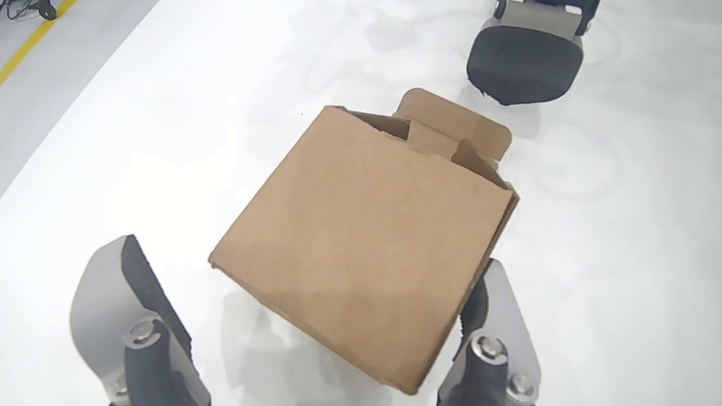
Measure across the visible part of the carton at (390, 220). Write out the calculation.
True size ≈ 7.9 cm
Endpoints: (288, 152), (477, 279)
Apparent size = √((477 - 288)² + (279 - 152)²) = 228 px
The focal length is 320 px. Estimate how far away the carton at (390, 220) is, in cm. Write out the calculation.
Depth = focal length × true size / apparent size = 320 × 7.9 / 228 = 11.1 cm
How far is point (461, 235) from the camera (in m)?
0.104
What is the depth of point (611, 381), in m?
0.157
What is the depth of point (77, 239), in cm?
20.6
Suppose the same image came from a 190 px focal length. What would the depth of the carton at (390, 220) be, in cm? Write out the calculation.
Depth = focal length × true size / apparent size = 190 × 7.9 / 228 = 6.6 cm
